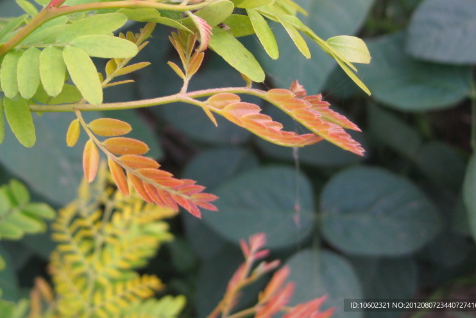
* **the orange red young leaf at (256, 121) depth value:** 22 centimeters
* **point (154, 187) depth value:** 23 centimeters
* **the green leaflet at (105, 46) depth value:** 22 centimeters
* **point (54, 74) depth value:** 22 centimeters
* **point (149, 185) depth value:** 23 centimeters
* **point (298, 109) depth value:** 22 centimeters
